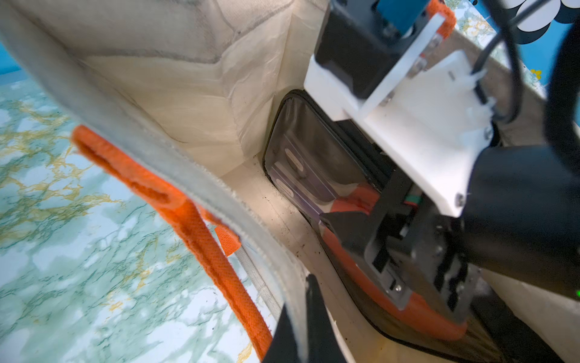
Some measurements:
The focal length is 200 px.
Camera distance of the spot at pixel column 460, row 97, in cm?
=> 9.1cm.
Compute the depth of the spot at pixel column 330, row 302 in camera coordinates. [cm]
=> 29.4cm.
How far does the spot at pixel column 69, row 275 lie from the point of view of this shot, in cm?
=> 23.6cm.
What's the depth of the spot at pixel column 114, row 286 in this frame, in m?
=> 0.241m.
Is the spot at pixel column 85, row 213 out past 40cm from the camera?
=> No.
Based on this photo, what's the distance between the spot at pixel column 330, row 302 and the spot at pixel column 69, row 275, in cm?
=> 32.5cm.
